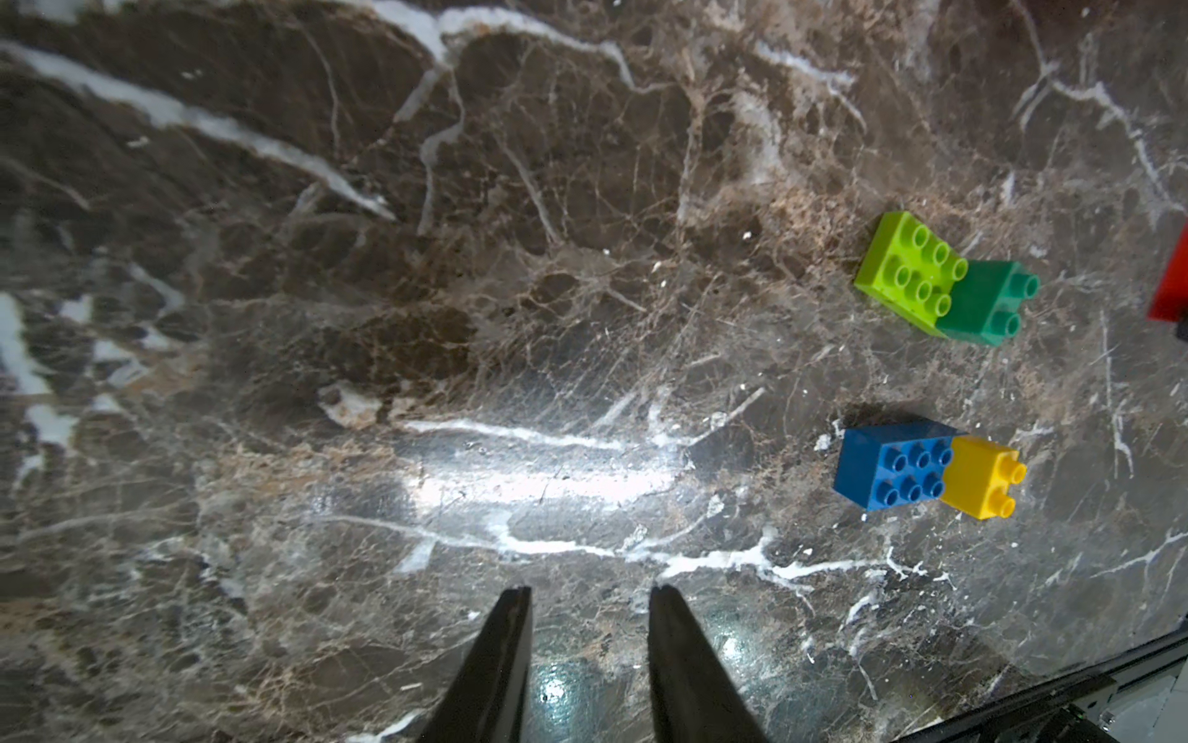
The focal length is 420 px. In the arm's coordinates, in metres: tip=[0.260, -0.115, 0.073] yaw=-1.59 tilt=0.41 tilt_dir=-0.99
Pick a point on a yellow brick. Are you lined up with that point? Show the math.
Yellow brick: pixel (979, 475)
Going straight down, the gripper lands at: (530, 475)
Gap right in the picture: about 0.204 m
Gap up in the picture: about -0.020 m
Picture right, in the arm's axes = (cos(yaw), sin(yaw)) = (cos(-1.59), sin(-1.59)) = (-0.019, -1.000)
Picture up, in the arm's axes = (-sin(yaw), cos(yaw)) = (1.000, -0.019)
Move = gap right * picture right + gap up * picture up = 0.204 * (-0.019, -1.000) + (-0.020) * (1.000, -0.019) = (-0.024, -0.204) m
New position = tip + move = (0.260, -0.115) + (-0.024, -0.204) = (0.236, -0.319) m
Length of the move = sqrt((-0.024)^2 + (-0.204)^2) = 0.205 m
Lined up (within 0.02 m)? 0.205 >= 0.02, so no
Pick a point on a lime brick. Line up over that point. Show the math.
Lime brick: pixel (910, 270)
Going straight down, the gripper lands at: (530, 475)
Gap right in the picture: about 0.166 m
Gap up in the picture: about 0.068 m
Picture right, in the arm's axes = (cos(yaw), sin(yaw)) = (cos(-1.59), sin(-1.59)) = (-0.019, -1.000)
Picture up, in the arm's axes = (-sin(yaw), cos(yaw)) = (1.000, -0.019)
Move = gap right * picture right + gap up * picture up = 0.166 * (-0.019, -1.000) + 0.068 * (1.000, -0.019) = (0.065, -0.167) m
New position = tip + move = (0.260, -0.115) + (0.065, -0.167) = (0.325, -0.282) m
Length of the move = sqrt(0.065^2 + (-0.167)^2) = 0.179 m
Lined up before the move (within 0.02 m)? 0.179 >= 0.02, so no
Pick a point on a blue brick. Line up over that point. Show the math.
Blue brick: pixel (893, 466)
Going straight down, the gripper lands at: (530, 475)
Gap right in the picture: about 0.160 m
Gap up in the picture: about -0.013 m (as if seen from straight overhead; perspective puts the point's pixel above the landing spot)
Picture right, in the arm's axes = (cos(yaw), sin(yaw)) = (cos(-1.59), sin(-1.59)) = (-0.019, -1.000)
Picture up, in the arm's axes = (-sin(yaw), cos(yaw)) = (1.000, -0.019)
Move = gap right * picture right + gap up * picture up = 0.160 * (-0.019, -1.000) + (-0.013) * (1.000, -0.019) = (-0.016, -0.160) m
New position = tip + move = (0.260, -0.115) + (-0.016, -0.160) = (0.244, -0.275) m
Length of the move = sqrt((-0.016)^2 + (-0.160)^2) = 0.161 m
Lined up before the move (within 0.02 m)? 0.161 >= 0.02, so no
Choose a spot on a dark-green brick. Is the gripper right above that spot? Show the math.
Dark-green brick: pixel (984, 302)
Going straight down, the gripper lands at: (530, 475)
Gap right in the picture: about 0.195 m
Gap up in the picture: about 0.055 m
Picture right, in the arm's axes = (cos(yaw), sin(yaw)) = (cos(-1.59), sin(-1.59)) = (-0.019, -1.000)
Picture up, in the arm's axes = (-sin(yaw), cos(yaw)) = (1.000, -0.019)
Move = gap right * picture right + gap up * picture up = 0.195 * (-0.019, -1.000) + 0.055 * (1.000, -0.019) = (0.051, -0.196) m
New position = tip + move = (0.260, -0.115) + (0.051, -0.196) = (0.311, -0.311) m
Length of the move = sqrt(0.051^2 + (-0.196)^2) = 0.203 m
Lined up (within 0.02 m)? 0.203 >= 0.02, so no
